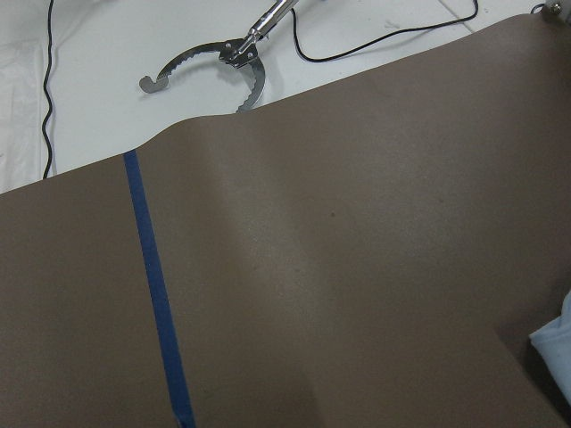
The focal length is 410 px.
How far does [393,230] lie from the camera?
10.32 inches

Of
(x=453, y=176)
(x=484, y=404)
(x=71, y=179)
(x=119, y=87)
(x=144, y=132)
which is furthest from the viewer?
(x=119, y=87)

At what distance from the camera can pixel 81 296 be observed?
0.854ft

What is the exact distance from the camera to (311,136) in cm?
30.9

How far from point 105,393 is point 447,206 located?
0.232 meters

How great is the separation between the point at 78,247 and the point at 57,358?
2.86 inches

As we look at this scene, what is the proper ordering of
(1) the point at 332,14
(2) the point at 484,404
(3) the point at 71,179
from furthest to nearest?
1. (1) the point at 332,14
2. (3) the point at 71,179
3. (2) the point at 484,404

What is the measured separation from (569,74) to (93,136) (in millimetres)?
471

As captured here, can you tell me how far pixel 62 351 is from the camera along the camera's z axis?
243 mm

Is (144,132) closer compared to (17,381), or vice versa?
(17,381)

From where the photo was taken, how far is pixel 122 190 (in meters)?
0.301

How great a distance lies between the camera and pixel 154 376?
230 mm

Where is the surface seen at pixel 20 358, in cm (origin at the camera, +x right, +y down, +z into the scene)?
(-15.6, 8.4, 24.4)

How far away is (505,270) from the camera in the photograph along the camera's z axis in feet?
0.791

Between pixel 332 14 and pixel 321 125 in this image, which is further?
pixel 332 14

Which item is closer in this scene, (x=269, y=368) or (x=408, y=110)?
(x=269, y=368)

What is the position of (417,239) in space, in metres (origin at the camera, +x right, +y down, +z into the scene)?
(0.081, 0.014, 0.257)

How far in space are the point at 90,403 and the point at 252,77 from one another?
0.395 meters

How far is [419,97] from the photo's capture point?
1.046 ft

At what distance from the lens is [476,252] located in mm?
249

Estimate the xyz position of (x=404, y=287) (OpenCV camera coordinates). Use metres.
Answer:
(0.069, 0.041, 0.242)

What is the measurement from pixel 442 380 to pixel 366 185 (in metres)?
0.128

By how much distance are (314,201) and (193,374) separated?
130mm
